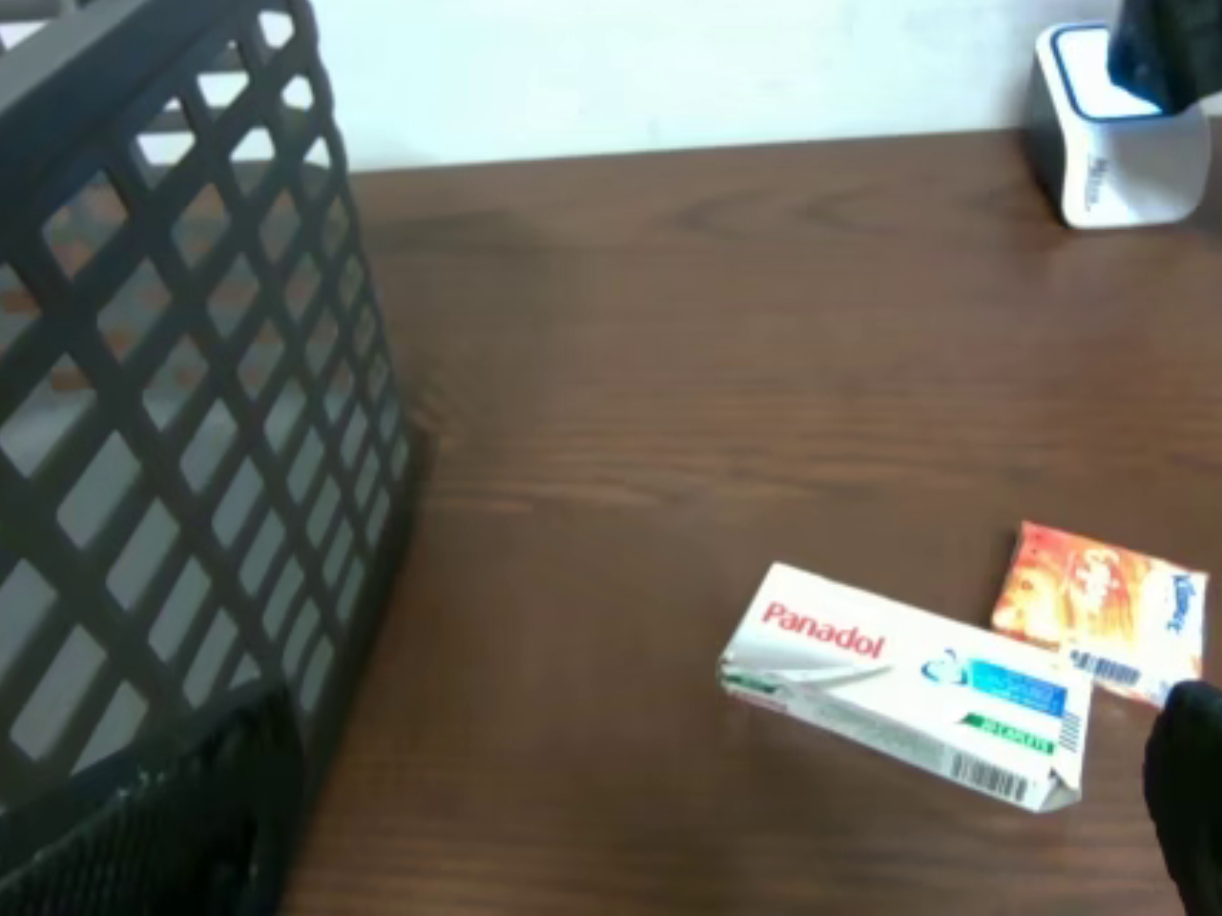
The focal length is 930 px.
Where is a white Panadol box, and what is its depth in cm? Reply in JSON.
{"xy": [965, 702], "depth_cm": 32.7}
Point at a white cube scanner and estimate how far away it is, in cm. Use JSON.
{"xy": [1120, 156], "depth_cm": 53.6}
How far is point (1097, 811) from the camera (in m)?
0.32
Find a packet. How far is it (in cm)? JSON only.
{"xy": [1100, 602], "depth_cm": 34.9}
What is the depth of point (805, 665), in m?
0.34
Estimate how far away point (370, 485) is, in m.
0.36
